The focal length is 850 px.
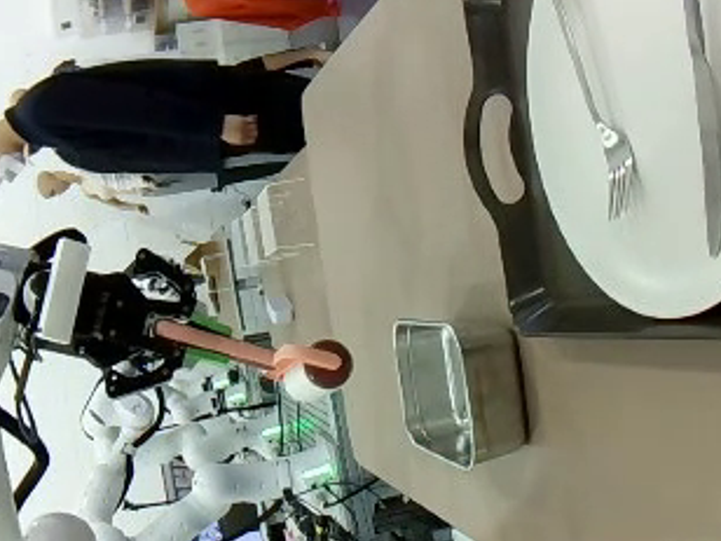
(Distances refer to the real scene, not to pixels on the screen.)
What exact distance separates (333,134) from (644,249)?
759 millimetres

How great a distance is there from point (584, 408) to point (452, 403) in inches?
9.77

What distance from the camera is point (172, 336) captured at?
2.336 ft

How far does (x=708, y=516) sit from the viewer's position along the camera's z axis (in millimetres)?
469

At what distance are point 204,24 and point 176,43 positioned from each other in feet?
0.66

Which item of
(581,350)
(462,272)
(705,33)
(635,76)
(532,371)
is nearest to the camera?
(705,33)

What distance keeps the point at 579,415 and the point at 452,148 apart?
0.29m

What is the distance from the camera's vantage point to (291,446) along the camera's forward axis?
2.90 metres

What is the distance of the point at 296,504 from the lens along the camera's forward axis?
2314 millimetres

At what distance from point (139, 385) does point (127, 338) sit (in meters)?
0.06

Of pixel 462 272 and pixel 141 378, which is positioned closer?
pixel 141 378

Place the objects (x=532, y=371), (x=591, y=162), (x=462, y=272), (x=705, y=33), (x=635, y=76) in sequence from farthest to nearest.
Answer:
(x=462, y=272) > (x=532, y=371) > (x=591, y=162) > (x=635, y=76) > (x=705, y=33)

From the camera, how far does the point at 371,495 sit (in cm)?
229.9

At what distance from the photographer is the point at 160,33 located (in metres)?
4.90

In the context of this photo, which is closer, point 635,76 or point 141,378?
point 635,76

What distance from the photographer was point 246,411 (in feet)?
12.27

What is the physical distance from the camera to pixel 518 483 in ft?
2.41

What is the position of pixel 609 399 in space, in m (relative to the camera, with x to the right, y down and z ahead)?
(0.173, 0.089, 0.569)

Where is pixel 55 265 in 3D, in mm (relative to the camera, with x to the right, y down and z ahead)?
(-229, -7, 610)

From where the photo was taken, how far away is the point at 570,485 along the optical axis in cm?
63.9

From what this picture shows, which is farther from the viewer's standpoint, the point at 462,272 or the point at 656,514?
the point at 462,272

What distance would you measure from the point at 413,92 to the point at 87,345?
1.376 ft

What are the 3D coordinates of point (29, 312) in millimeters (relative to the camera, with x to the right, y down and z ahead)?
(-263, 29, 640)
